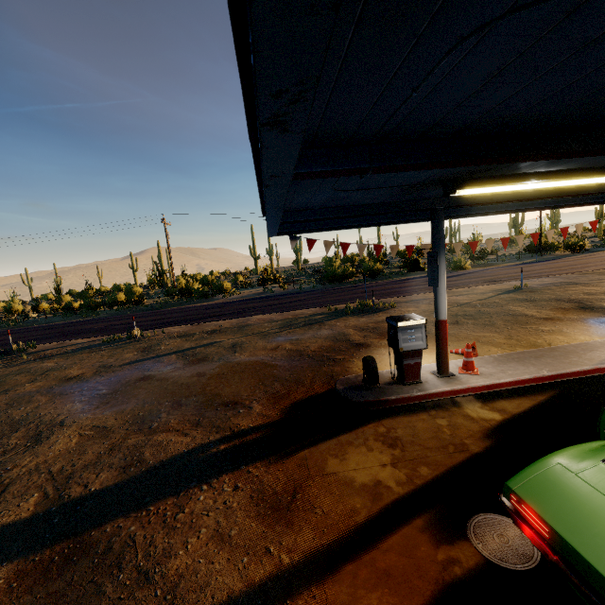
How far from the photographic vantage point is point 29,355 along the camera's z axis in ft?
47.3

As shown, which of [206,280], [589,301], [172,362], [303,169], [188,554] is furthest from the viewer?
[206,280]

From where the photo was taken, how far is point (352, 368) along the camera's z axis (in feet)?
28.7

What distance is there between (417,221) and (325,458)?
7063 millimetres

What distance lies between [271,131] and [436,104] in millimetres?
1330

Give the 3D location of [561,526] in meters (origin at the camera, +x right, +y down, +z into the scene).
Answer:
(2.18, 1.88, 2.55)

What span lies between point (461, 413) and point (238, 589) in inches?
188

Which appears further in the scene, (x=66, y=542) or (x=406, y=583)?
(x=66, y=542)

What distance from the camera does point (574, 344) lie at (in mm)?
8328

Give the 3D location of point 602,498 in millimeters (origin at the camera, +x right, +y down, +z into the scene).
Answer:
(2585, 1689, 2605)

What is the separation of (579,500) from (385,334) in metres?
8.84

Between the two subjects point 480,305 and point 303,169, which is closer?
point 303,169

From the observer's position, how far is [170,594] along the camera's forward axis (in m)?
3.19

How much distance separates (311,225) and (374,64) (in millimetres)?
7190

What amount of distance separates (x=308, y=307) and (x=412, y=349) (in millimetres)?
11240

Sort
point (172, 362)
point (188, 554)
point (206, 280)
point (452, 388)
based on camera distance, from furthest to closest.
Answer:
1. point (206, 280)
2. point (172, 362)
3. point (452, 388)
4. point (188, 554)

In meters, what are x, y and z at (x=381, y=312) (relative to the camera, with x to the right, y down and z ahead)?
(3.85, 0.48, 14.77)

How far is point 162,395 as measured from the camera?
8.28m

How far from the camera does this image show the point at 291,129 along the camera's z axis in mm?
1578

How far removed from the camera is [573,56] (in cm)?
171

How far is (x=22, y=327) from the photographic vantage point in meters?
24.8

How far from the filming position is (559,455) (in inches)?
124

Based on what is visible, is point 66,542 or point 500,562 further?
point 66,542
